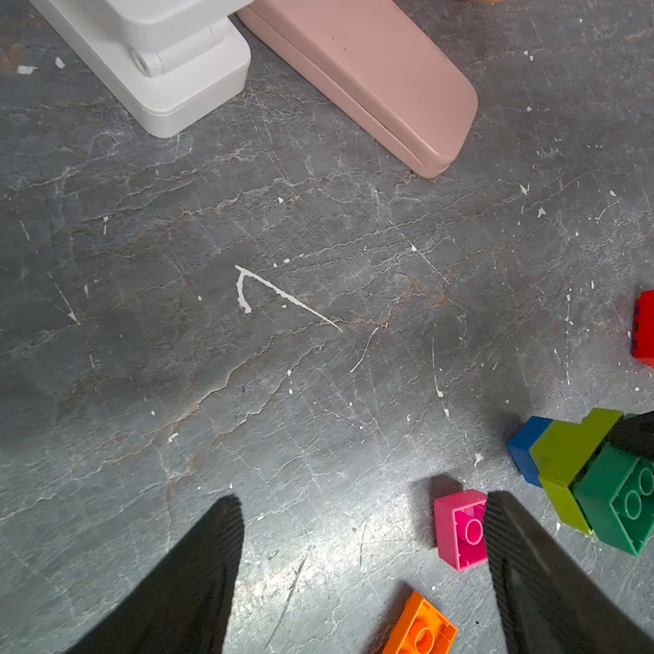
**Question:** How far is the lime green block @ column 563, row 450 in front of your fingers, counting only the gripper's forward direction in mm? Leave out the unit.
**Answer:** 97

**Question:** Should the TCP slide left or right to align with the lime green block @ column 563, row 450?
**Answer:** right

